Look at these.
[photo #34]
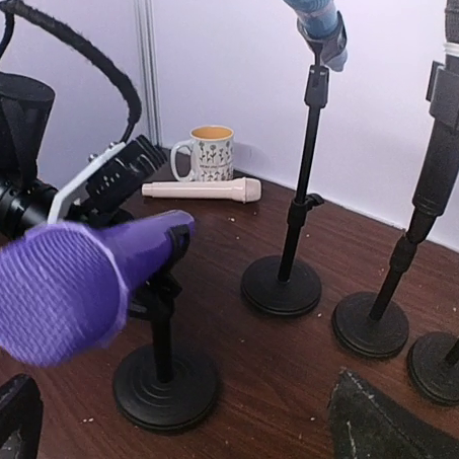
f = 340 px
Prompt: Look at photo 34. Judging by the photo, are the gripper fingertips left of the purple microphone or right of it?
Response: Right

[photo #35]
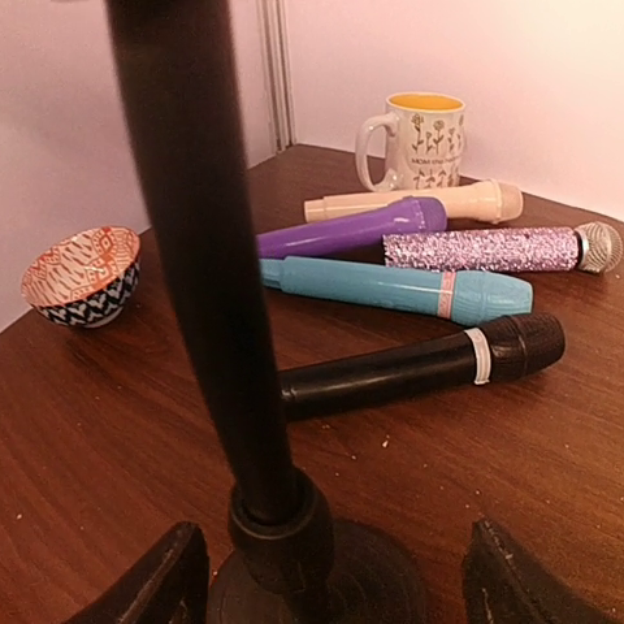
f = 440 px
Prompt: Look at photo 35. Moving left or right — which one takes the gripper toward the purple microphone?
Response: Right

